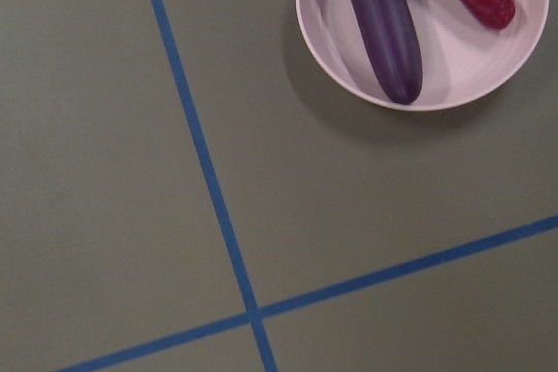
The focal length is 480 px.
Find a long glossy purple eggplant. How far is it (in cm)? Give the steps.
Position in the image: (383, 16)
Endpoints: (363, 42), (413, 27)
Size in pixels = √((413 − 363)² + (42 − 27)²) = 52 px
True size ≈ 3.9 cm
Depth = focal length × true size ÷ size in pixels = 480 × 3.9 ÷ 52 = 36.0 cm
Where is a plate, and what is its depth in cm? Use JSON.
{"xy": [469, 59], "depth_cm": 39.7}
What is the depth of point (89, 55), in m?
0.432
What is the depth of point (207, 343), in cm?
39.8
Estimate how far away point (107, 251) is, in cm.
41.3
